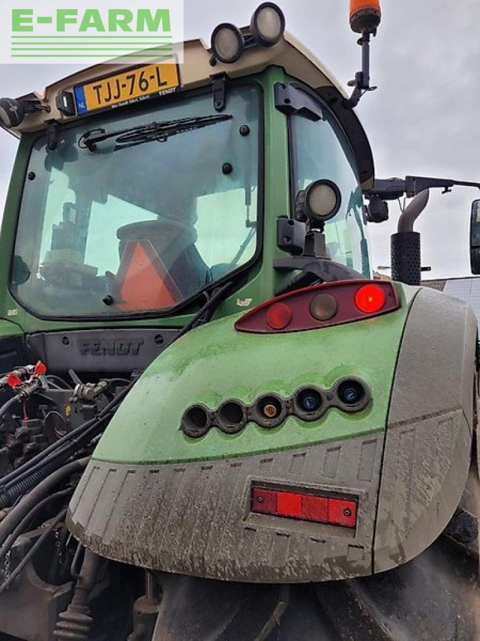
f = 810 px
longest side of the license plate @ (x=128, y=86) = 0.48 m
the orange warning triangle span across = 0.30 m
